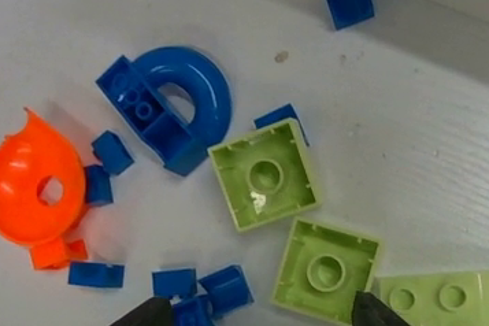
Question: If the lime green square lego at pixel (x=328, y=263) should be pushed toward the lime brick at pixel (x=467, y=311), do the fingers go on its right or left side in the camera image?
Answer: left

Question: If your gaze crosses the photo side to side and lands on the lime green square lego at pixel (x=328, y=263) later than the lime brick at pixel (x=467, y=311), which edge is it heading toward, right or left?
Answer: left

Question: If this photo were rotated 180 degrees, which would then sit nearer the bottom edge, the lime green square lego at pixel (x=328, y=263) or the orange round lego at pixel (x=33, y=181)?
Answer: the orange round lego

Question: Scanning this image left to right, as in English, would you reach the orange round lego at pixel (x=33, y=181) before or after the centre?
Answer: before

